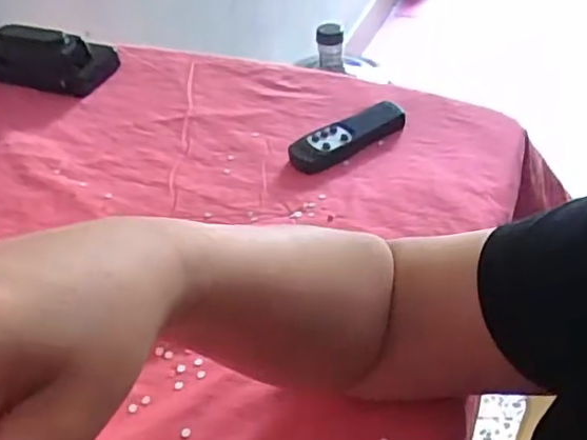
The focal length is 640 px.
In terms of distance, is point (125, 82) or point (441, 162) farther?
point (125, 82)

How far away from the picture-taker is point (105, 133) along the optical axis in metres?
0.622

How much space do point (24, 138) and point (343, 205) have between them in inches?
12.71

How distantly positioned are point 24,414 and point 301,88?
0.542m

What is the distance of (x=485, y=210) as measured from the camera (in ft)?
1.648

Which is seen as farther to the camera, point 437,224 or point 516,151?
point 516,151

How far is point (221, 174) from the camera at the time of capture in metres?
0.568

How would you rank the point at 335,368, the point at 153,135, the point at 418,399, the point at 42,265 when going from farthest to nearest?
the point at 153,135, the point at 418,399, the point at 335,368, the point at 42,265

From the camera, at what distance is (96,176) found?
1.877 feet

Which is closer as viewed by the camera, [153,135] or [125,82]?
[153,135]

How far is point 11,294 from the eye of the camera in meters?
0.156

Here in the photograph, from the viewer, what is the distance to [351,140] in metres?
0.571

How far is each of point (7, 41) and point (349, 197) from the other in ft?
1.362

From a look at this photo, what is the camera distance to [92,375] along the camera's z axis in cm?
16.8

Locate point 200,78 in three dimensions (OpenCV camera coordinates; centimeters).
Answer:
(-9.9, -15.2, 69.0)

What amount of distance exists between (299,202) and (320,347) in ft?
0.739

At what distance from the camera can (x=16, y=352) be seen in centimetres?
15.1

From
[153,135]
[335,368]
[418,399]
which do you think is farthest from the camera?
[153,135]

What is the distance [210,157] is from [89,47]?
0.226 meters

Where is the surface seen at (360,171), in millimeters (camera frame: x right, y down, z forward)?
(58, -42, 550)

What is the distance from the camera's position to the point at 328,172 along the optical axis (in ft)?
1.802

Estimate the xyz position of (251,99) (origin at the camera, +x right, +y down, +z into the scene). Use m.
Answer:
(-0.043, -0.123, 0.656)

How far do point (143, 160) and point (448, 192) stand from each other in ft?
0.896
